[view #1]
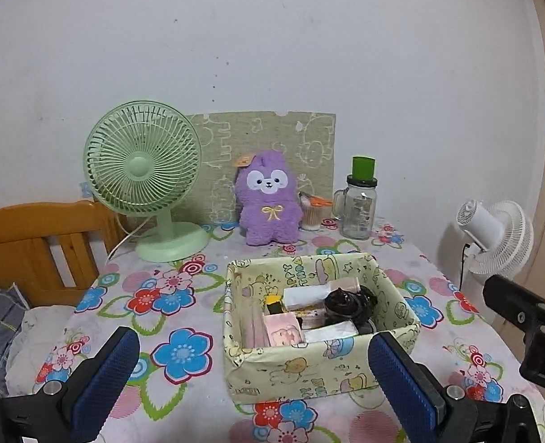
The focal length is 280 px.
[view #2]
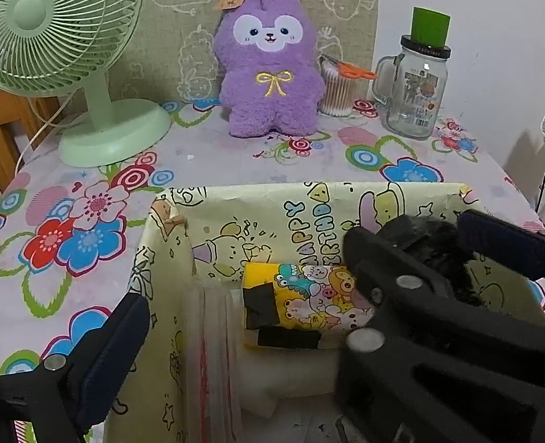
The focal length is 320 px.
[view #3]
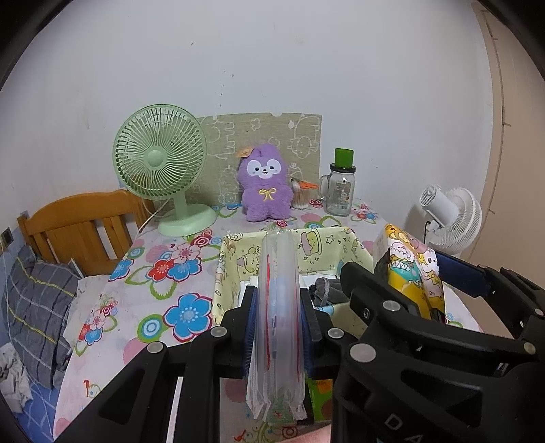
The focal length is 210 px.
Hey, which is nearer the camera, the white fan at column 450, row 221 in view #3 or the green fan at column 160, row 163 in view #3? That would be the green fan.
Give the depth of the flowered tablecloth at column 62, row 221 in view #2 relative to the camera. Somewhere near 28.5 centimeters.
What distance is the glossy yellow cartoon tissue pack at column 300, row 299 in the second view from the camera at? It's about 17.6 centimeters away.
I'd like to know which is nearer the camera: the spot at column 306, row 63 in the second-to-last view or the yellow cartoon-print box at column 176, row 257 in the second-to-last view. The yellow cartoon-print box at column 176, row 257 in the second-to-last view is the nearer one.
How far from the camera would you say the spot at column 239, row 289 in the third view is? It's 32.6 centimeters away.
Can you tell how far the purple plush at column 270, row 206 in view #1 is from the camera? Close to 59.2 centimeters.
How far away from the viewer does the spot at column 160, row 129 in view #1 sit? Roughly 41.0 centimeters from the viewpoint.
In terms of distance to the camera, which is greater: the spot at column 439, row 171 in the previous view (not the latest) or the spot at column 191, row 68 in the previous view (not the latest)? Farther: the spot at column 191, row 68 in the previous view (not the latest)
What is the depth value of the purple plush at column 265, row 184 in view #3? Depth: 52.9 centimeters.
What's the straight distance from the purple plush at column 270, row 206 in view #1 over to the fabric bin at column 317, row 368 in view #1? About 40.4 centimeters apart.
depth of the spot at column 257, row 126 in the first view 64.8 centimeters from the camera.
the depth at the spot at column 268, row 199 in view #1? It's about 59.5 centimeters away.
